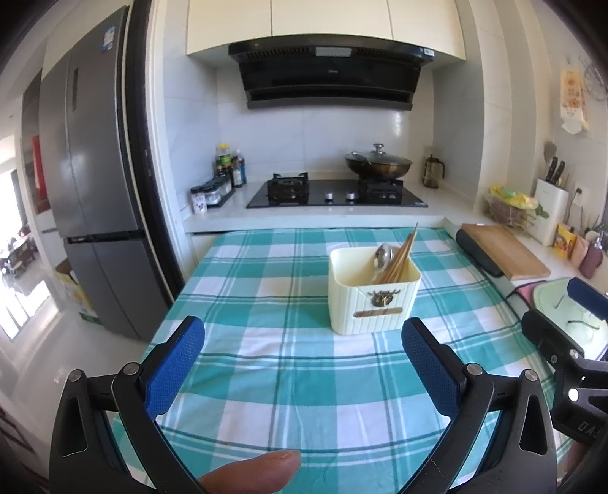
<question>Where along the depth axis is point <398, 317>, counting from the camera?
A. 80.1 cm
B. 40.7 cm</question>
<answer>B</answer>
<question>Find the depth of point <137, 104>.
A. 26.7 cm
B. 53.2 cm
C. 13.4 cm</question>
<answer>B</answer>
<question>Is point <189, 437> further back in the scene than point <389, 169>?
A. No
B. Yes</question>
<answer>A</answer>
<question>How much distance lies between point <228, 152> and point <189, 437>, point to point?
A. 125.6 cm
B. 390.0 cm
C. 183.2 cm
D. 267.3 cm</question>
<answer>A</answer>
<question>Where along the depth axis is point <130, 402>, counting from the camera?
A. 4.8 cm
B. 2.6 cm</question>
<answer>A</answer>
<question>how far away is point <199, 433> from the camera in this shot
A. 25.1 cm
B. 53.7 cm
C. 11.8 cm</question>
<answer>A</answer>
